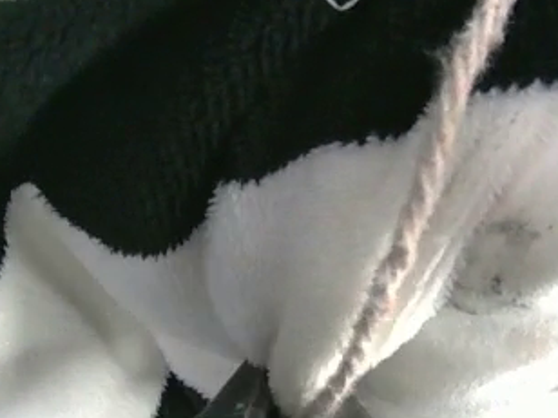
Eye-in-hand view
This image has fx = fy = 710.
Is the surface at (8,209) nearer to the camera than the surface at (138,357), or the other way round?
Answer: the surface at (8,209)
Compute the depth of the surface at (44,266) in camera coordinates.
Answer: 139 mm
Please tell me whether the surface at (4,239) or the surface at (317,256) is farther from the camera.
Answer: the surface at (4,239)
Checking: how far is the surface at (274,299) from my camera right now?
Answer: 116 mm
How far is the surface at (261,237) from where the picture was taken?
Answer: 113 mm
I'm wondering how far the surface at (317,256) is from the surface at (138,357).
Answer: 68 mm
